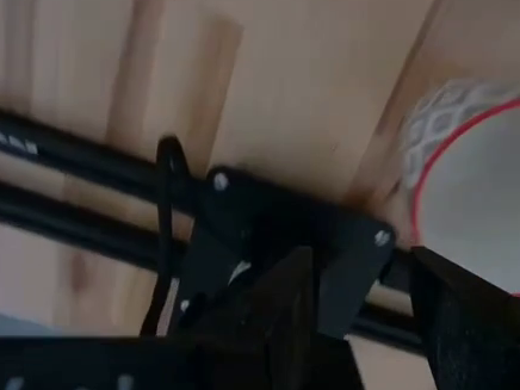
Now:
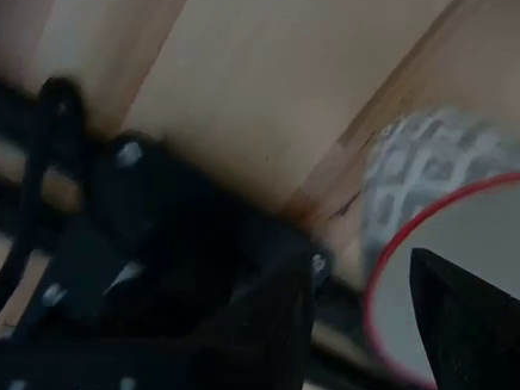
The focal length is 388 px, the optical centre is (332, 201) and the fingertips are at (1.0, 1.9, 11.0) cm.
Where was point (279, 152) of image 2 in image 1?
[332, 153]
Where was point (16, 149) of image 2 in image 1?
[151, 204]
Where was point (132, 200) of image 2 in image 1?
[231, 219]
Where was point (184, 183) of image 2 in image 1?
[264, 195]
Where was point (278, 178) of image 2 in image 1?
[335, 175]
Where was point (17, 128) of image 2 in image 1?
[147, 185]
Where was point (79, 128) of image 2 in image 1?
[185, 173]
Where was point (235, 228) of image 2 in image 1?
[311, 222]
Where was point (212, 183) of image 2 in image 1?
[285, 190]
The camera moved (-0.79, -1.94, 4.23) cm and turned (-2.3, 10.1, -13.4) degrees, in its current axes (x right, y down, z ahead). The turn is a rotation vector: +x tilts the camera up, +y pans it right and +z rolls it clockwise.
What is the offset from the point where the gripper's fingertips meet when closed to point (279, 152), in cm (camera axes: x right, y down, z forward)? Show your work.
Same point in image 1: (332, 153)
Lens distortion: small
Without the rotation = (332, 153) rotated by (2.3, -10.1, 13.4) degrees = (277, 130)
Parallax in y = 130 - 152 = -22 px
Pixels from centre = 130 - 201 = -71 px
Depth = (focal length * move down - pixels from centre * move ahead) / parallax = (388 * (-1.94) - (-71) * 4.23) / (-22) = (-752.72 - (-300.33)) / (-22) = -452.39 / (-22) = 20.6 cm
Right of the camera = (x - centre x) * depth / focal length = (279 - 332) * 20.6 / 388 = -2.8 cm
Down from the camera = (y - centre y) * depth / focal length = (152 - 201) * 20.6 / 388 = -2.6 cm
From the fingertips = (right, down, depth) - fingertips = (-2.8, -2.6, 20.6) - (1.0, 1.9, 11.0) = (-3.8, -4.5, 9.6) cm
Between the fingers? no
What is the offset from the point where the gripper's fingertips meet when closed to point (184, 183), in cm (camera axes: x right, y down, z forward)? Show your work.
Same point in image 1: (264, 195)
Lens distortion: small
Without the rotation = (264, 195) rotated by (2.3, -10.1, 13.4) degrees = (196, 154)
Parallax in y = 154 - 183 = -29 px
Pixels from centre = 154 - 201 = -47 px
Depth = (focal length * move down - pixels from centre * move ahead) / parallax = (388 * (-1.94) - (-47) * 4.23) / (-29) = (-752.72 - (-198.81)) / (-29) = -553.91 / (-29) = 19.1 cm
Right of the camera = (x - centre x) * depth / focal length = (184 - 332) * 19.1 / 388 = -7.3 cm
Down from the camera = (y - centre y) * depth / focal length = (183 - 201) * 19.1 / 388 = -0.9 cm
From the fingertips = (right, down, depth) - fingertips = (-7.3, -0.9, 19.1) - (1.0, 1.9, 11.0) = (-8.3, -2.8, 8.1) cm
Between the fingers? no
